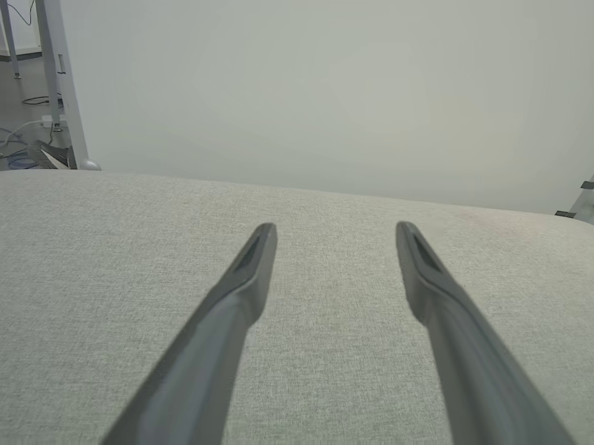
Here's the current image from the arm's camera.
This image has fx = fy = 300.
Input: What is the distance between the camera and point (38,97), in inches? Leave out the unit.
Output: 65.9
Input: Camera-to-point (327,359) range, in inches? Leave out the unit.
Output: 8.7
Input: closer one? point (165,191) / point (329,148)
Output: point (165,191)
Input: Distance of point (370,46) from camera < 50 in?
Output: Yep.
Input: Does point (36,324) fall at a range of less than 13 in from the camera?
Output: Yep.
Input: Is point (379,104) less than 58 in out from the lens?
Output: Yep.
